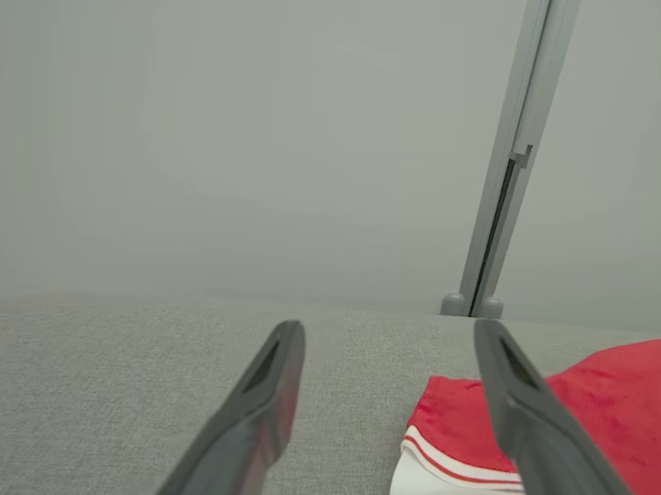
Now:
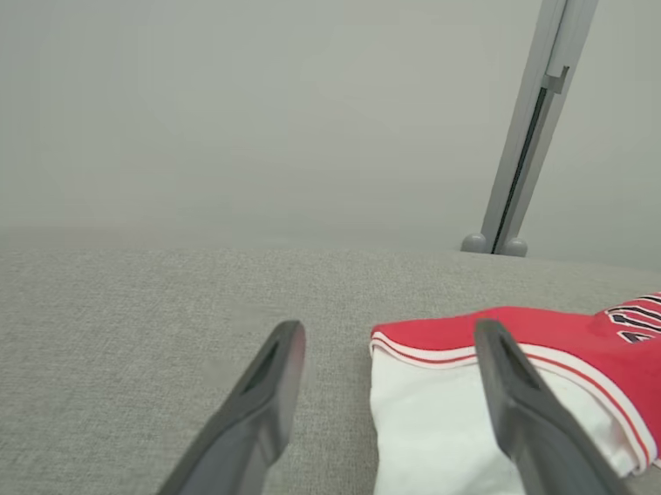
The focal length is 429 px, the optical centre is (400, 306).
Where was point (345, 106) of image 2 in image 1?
[331, 180]
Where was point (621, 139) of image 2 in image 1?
[583, 207]
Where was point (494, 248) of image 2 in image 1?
[472, 307]
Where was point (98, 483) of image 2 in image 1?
out of view
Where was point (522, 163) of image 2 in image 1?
[495, 229]
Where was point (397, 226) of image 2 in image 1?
[379, 287]
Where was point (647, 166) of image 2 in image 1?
[609, 230]
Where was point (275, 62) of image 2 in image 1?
[267, 141]
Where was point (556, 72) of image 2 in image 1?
[521, 150]
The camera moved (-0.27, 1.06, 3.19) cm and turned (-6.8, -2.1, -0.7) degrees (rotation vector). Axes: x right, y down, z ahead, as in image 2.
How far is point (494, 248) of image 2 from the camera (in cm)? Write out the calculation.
In image 1: (472, 307)
Lens distortion: small
Corrected for the turn = (472, 307) rotated by (6.8, 2.1, 0.7) degrees = (489, 257)
Shift in y = 257 - 248 = 9 px, too small to triangulate
Estimated depth: about 75.7 cm
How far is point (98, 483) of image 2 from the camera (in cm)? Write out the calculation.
In image 1: out of view, so can't triangulate
Estimated depth: about 16.5 cm
